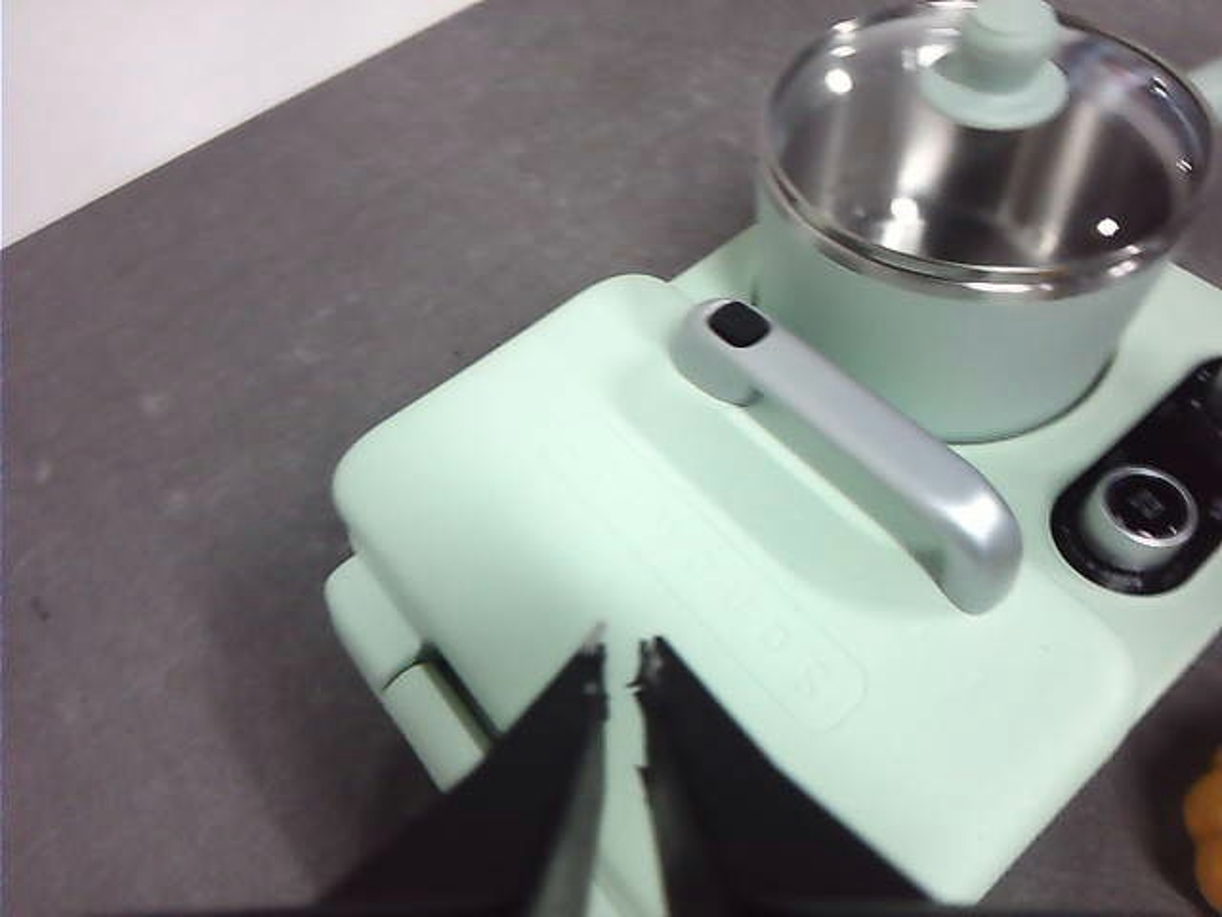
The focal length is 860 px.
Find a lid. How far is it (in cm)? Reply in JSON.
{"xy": [990, 148], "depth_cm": 30.3}
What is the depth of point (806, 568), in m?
0.288
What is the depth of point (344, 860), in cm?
33.6
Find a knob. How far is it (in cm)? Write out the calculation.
Position in the image: (1138, 514)
Edge pixels: (1097, 557), (1174, 480)
Span in the image = √((1174 - 1097)² + (557 - 480)²) = 109 px
Actual span ≈ 3.7 cm
Depth = focal length × actual span / span in the image = 860 × 3.7 / 109 = 29.2 cm
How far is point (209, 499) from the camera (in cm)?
43.5
